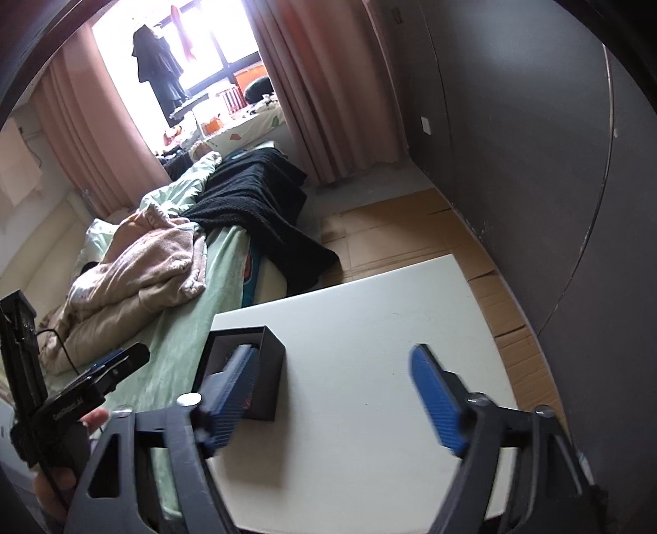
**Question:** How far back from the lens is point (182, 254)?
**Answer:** Roughly 55.4 centimeters.

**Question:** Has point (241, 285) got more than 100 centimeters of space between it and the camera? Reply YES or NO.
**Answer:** NO

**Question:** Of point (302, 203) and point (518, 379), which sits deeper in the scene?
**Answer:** I'd go with point (302, 203).

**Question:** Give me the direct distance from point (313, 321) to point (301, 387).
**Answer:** My estimate is 10.0 centimeters.

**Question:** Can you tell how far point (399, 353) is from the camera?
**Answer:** Close to 29.2 centimeters.

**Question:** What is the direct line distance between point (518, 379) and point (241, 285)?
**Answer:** About 80.5 centimeters.

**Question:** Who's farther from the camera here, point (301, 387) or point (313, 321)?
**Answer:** Point (313, 321) is further away.

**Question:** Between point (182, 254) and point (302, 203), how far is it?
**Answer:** Somewhere around 75.7 centimeters.

